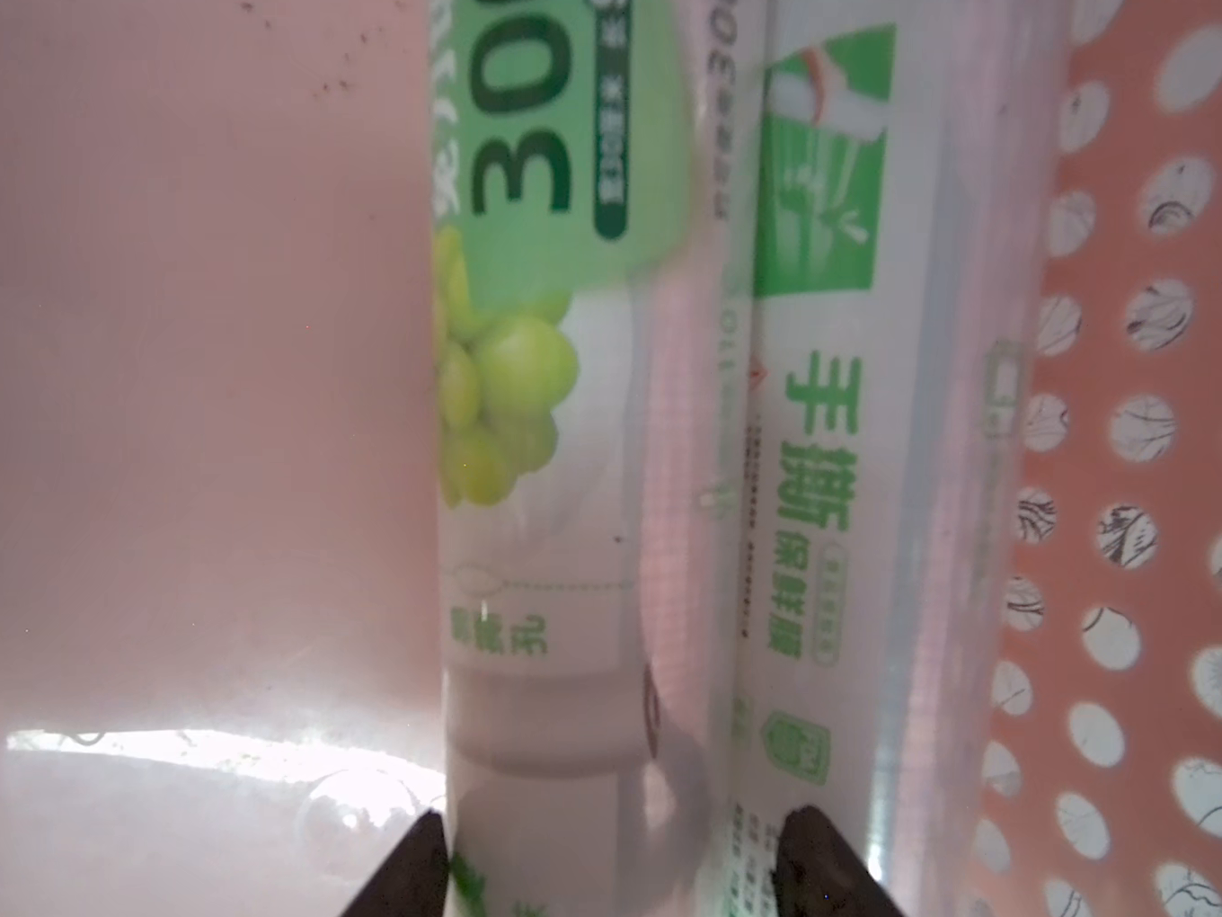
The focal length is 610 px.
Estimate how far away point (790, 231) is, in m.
0.087
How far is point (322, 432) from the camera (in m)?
0.113
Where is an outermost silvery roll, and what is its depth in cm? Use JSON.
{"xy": [597, 76], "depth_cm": 6.8}
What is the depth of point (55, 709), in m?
0.111
